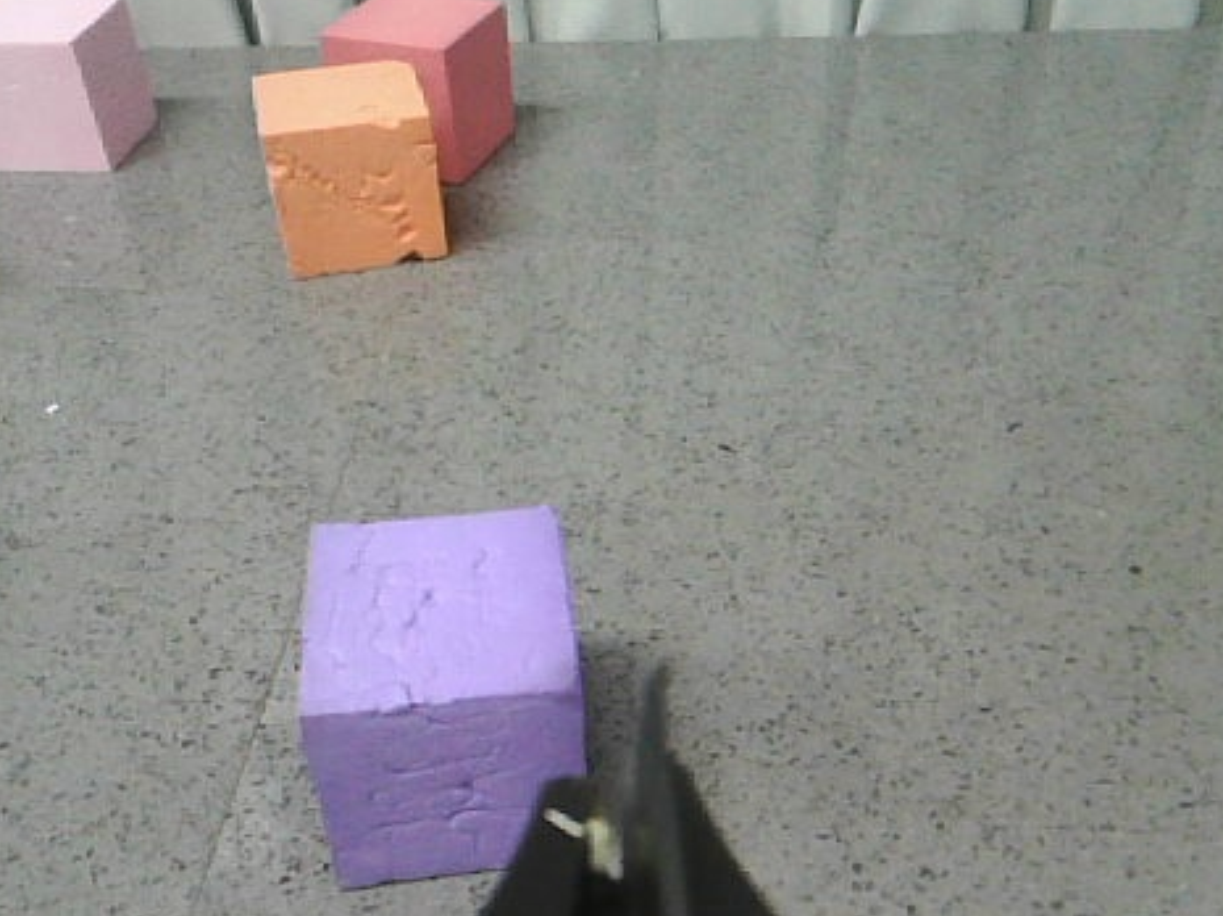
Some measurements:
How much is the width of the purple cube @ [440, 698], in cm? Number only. 5.7
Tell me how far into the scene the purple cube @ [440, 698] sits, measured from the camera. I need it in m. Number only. 0.265
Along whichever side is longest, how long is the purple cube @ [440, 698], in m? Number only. 0.082
